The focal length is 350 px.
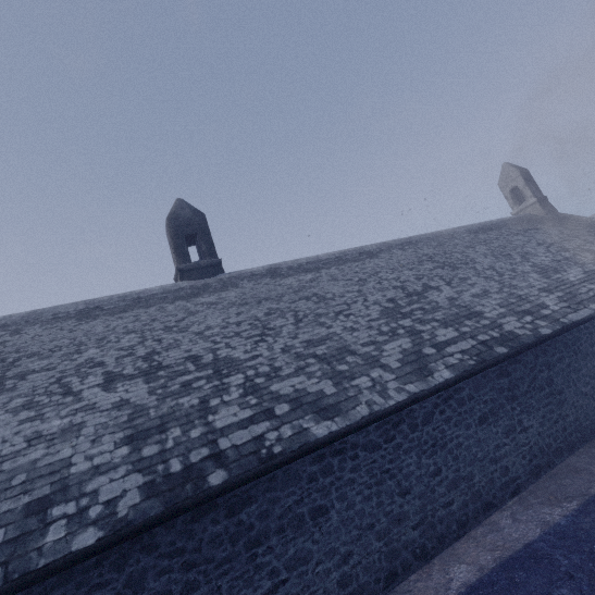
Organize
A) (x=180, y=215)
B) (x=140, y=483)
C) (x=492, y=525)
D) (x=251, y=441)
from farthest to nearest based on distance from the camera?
1. (x=180, y=215)
2. (x=492, y=525)
3. (x=251, y=441)
4. (x=140, y=483)

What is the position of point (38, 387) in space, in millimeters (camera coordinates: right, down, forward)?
(-6204, 2151, 8399)

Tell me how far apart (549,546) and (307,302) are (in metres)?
8.46

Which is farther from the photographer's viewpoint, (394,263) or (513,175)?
(513,175)

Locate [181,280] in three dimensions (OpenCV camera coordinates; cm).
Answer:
(-467, -71, 1387)

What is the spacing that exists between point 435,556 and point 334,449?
9.46 ft

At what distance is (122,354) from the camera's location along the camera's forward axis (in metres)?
9.69

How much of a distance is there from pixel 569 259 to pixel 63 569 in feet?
64.5

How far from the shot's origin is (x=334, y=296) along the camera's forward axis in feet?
42.5

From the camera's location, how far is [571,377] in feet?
33.8

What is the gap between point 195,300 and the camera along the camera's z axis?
12859 mm

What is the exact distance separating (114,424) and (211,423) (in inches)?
78.9

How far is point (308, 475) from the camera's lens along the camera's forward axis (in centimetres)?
690

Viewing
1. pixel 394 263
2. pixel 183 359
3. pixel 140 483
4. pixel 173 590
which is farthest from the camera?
pixel 394 263

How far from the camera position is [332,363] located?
922cm

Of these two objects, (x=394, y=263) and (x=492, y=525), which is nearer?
(x=492, y=525)

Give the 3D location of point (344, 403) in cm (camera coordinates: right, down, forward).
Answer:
(104, 234, 791)

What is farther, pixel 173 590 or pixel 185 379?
pixel 185 379

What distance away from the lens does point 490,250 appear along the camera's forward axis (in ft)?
55.5

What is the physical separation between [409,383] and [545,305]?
22.8 feet

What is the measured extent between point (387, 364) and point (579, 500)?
4499mm

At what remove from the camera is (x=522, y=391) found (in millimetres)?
9495

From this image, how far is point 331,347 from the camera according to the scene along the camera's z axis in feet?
32.6
